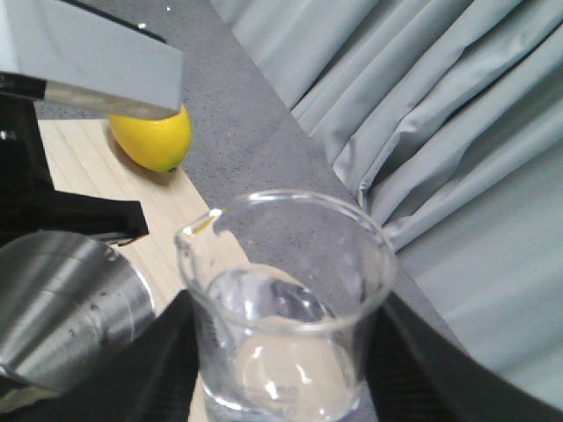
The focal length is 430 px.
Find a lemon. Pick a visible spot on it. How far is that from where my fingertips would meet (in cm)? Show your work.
Where the fingertips would meet: pixel (286, 318), depth ≈ 11.7 cm
Lemon: pixel (157, 144), depth ≈ 35.1 cm
Forward = object depth − fingertip depth = 35.1 − 11.7 = 23.4 cm
Right of the fingertips ≈ -10.4 cm
Down from the fingertips ≈ -7.8 cm
Total distance = √(forward² + right² + down²) = √(23.4² + (-10.4)² + (-7.8)²) = 26.8 cm
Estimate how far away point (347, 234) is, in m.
0.124
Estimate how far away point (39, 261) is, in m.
0.116
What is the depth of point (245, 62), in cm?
73.6
